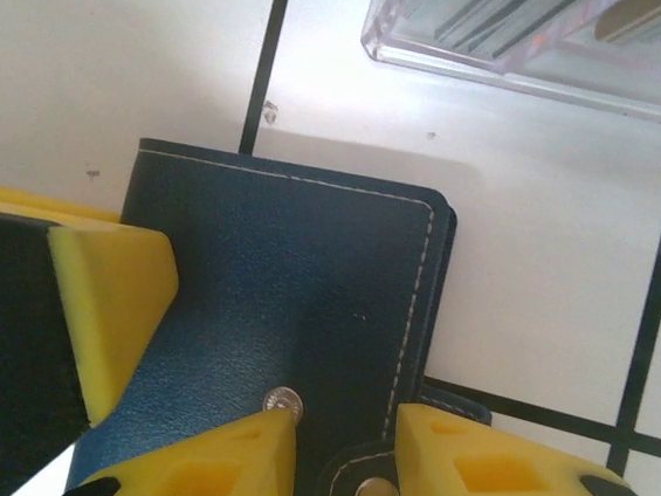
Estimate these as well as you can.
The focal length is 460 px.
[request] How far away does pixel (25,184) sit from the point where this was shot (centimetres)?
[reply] 13.0
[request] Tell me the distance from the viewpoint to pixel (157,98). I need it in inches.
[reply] 4.9
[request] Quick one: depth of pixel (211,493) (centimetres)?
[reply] 7.1
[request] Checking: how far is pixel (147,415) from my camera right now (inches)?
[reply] 4.2
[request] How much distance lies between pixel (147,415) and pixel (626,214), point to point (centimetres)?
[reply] 11.8
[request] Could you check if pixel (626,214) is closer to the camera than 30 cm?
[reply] Yes.
